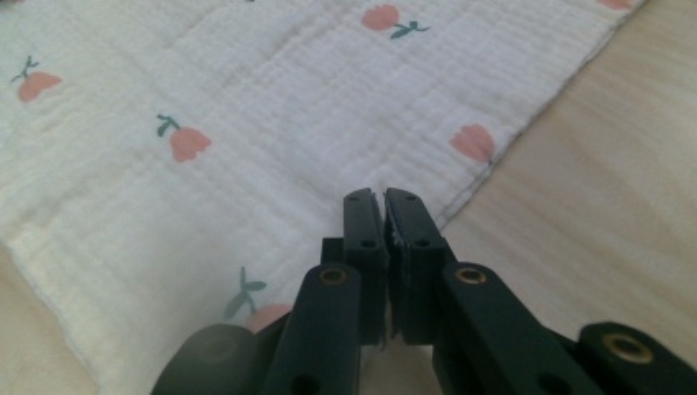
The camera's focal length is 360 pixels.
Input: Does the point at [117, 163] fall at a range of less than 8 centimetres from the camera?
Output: No.
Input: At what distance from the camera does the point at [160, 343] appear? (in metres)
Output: 0.093 metres.
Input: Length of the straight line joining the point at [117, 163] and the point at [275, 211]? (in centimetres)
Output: 6.9 centimetres.
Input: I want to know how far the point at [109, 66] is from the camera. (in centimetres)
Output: 16.5 centimetres.
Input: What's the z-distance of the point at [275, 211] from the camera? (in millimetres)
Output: 106 millimetres.
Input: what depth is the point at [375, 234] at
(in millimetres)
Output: 79 millimetres.
